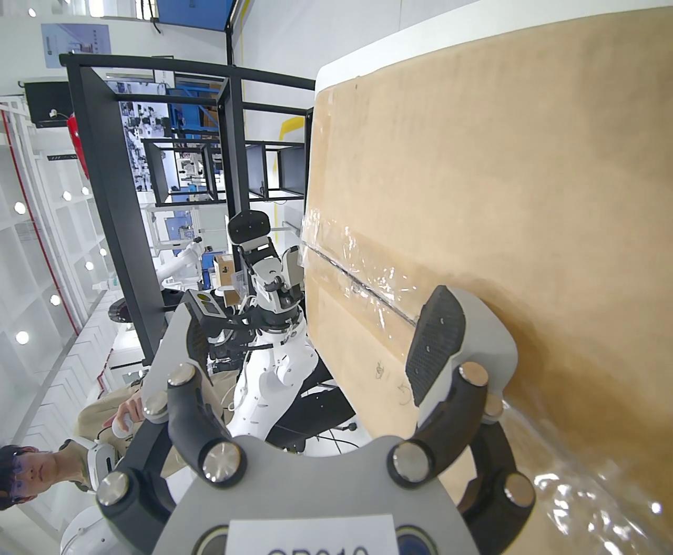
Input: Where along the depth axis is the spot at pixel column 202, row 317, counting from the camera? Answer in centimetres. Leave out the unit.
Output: 29
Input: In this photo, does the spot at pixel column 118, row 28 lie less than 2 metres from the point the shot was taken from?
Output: No
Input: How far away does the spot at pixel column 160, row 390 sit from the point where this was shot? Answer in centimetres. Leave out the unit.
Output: 8
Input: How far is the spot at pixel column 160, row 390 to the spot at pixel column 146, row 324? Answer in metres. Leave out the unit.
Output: 0.83
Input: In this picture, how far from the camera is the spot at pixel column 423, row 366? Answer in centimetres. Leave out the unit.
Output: 9
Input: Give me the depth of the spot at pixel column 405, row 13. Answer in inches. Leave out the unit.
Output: 39
